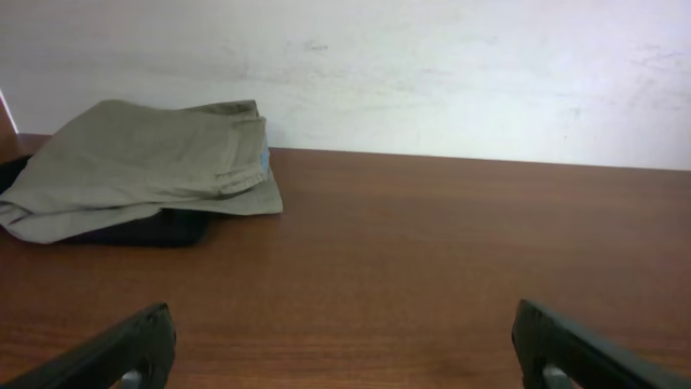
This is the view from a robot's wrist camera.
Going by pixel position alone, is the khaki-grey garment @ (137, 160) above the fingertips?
Yes.
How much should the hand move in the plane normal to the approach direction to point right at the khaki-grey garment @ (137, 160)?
Left: 25 cm, down: 7 cm.
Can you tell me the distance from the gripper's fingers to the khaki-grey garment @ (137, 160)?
42 cm.
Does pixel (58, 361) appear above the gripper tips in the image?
No.
